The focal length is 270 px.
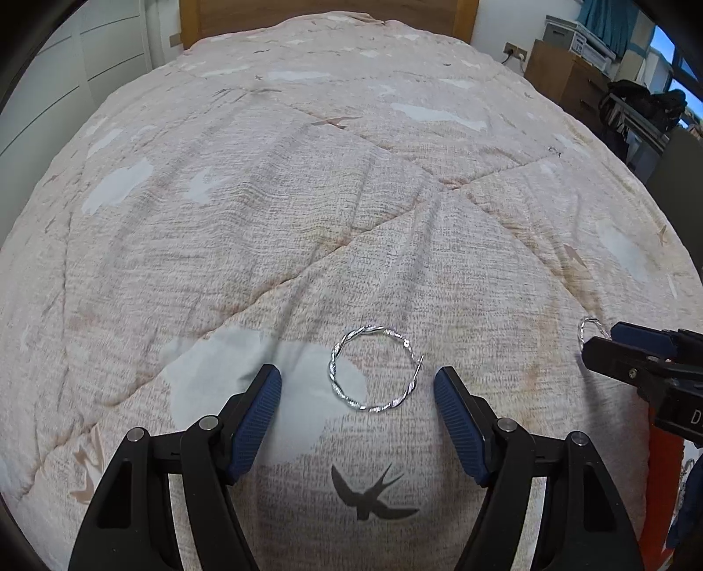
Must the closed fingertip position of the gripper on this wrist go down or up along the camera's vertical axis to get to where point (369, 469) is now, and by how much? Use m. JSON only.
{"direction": "down", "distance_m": 0.031}

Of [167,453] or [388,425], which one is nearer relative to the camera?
[167,453]

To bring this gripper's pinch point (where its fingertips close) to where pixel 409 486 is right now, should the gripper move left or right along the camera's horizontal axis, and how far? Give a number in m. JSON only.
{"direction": "right", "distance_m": 0.021}

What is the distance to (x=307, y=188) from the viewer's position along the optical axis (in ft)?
0.533

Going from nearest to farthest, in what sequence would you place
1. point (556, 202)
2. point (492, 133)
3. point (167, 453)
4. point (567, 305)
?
1. point (167, 453)
2. point (567, 305)
3. point (556, 202)
4. point (492, 133)

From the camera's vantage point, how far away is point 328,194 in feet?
0.526

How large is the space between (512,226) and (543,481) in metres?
0.163

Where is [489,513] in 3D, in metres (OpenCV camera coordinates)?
(0.029, 0.047, 0.040)

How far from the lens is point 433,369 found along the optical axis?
11.2cm

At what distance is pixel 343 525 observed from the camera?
3.02 inches

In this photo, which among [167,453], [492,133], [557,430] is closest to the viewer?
[167,453]

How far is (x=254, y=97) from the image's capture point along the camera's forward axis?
27.0 cm

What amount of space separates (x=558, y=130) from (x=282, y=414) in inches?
27.25

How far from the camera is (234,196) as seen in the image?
15.5 centimetres

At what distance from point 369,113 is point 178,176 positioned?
0.204m

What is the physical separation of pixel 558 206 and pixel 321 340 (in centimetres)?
24.4

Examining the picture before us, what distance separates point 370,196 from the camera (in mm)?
162

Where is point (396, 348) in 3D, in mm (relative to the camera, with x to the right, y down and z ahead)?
(17, 21, 115)

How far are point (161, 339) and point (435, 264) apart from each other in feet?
0.482

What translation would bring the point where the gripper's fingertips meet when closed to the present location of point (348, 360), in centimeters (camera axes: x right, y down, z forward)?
(-0.3, -0.9, -1.9)

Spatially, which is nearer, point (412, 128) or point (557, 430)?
point (557, 430)

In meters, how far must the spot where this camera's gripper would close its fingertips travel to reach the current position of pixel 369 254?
0.059

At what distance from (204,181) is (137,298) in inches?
3.90

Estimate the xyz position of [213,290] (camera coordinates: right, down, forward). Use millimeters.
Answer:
(-72, -4, 122)

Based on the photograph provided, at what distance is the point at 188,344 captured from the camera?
0.353 ft

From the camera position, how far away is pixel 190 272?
125mm

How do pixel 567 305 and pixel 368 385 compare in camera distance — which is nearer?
pixel 368 385
